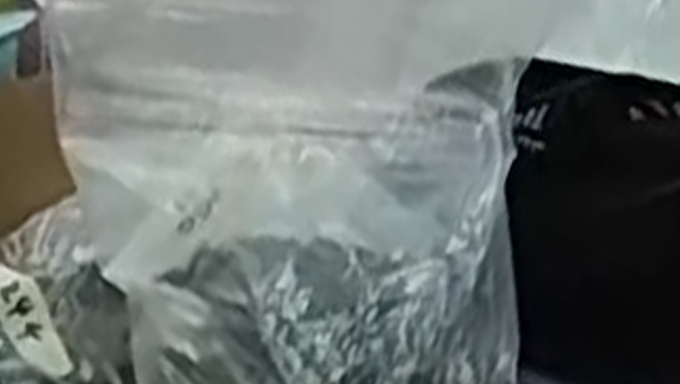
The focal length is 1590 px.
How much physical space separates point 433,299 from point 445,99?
8.7cm

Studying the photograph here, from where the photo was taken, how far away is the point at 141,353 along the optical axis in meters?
0.500

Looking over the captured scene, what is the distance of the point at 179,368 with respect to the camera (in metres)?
0.478

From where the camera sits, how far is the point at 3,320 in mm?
515

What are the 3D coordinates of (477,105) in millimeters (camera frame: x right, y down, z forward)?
(46, -29, 530)

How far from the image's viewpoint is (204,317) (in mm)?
482

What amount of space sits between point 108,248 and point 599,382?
175 mm

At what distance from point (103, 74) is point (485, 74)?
127mm

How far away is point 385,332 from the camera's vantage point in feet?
1.540

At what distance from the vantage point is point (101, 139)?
0.525m

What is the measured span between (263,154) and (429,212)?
0.061 metres

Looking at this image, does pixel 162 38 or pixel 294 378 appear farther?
pixel 162 38

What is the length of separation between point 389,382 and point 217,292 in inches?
2.37

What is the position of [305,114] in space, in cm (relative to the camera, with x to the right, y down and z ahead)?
(-1.1, -2.6, 52.7)

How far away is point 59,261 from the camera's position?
0.543 metres

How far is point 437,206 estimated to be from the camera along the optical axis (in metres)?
0.502

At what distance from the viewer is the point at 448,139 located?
0.522m

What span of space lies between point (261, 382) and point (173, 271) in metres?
0.064

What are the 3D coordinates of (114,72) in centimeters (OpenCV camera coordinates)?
(-7.3, -3.9, 52.7)

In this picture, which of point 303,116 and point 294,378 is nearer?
point 294,378

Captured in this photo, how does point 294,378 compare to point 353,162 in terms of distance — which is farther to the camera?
point 353,162
